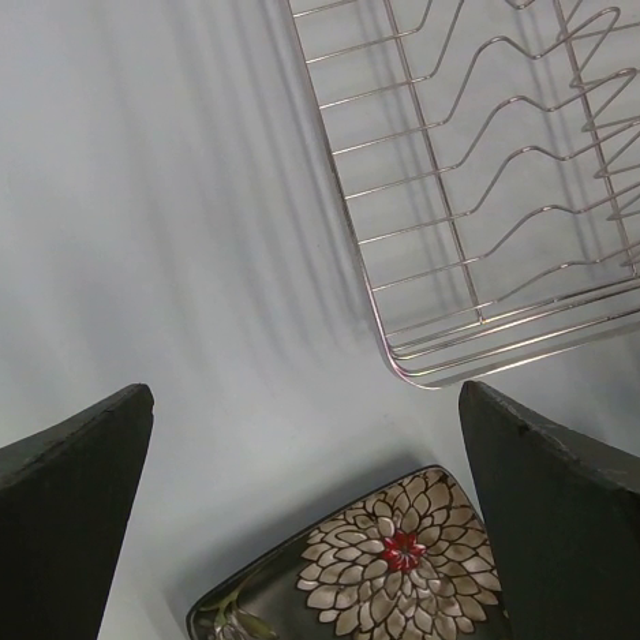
how far left or right do the fingers have to go to be in line with the black square floral plate at 392,576
(Unit: millimetres) Answer in JSON. Use signs: + is right.
=> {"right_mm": 56}
Is the rack at 538,178 leftward or rightward of the gripper? Answer in JSON.
=> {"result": "right"}
If the gripper moves 28 mm in the direction it points, is it still short of the black square floral plate at 392,576, or not? Answer in JSON.
=> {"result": false}
